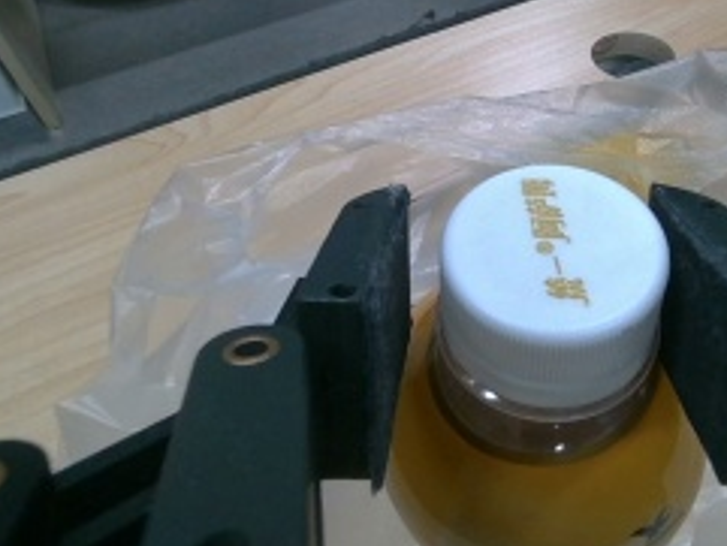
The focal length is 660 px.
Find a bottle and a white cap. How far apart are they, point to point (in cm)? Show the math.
Bottle: at (547, 457), depth ≈ 8.3 cm
White cap: at (553, 257), depth ≈ 8.3 cm
Gap in the image plane ≈ 2.5 cm
Depth gap = 8.3 - 8.3 = 0.0 cm
Distance = √(gap in the image plane² + depth gap²) = √(2.5² + 0.0²) = 2.5 cm
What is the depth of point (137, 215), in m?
0.318
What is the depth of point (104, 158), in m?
0.347
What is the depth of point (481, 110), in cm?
24.1
